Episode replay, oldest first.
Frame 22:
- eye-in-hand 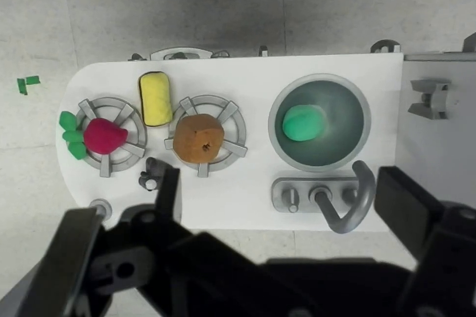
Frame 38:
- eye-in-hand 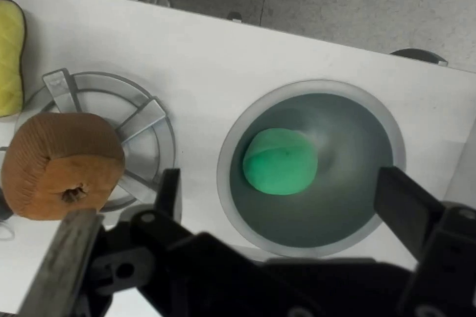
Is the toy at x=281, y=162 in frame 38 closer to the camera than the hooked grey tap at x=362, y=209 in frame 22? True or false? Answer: true
